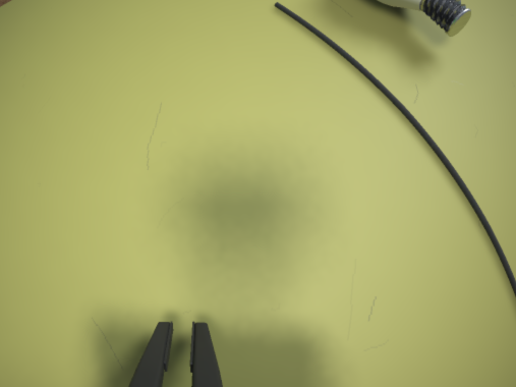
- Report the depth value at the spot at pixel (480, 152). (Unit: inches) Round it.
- ~5 in.
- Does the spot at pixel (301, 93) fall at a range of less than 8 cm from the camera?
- Nope.
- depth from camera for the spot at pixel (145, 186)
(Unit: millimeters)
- ~137 mm.
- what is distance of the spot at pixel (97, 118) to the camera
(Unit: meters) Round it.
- ~0.15 m.
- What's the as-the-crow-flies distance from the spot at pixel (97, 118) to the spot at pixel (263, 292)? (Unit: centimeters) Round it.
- ~14 cm.
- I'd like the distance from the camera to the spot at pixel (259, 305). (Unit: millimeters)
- ~120 mm.
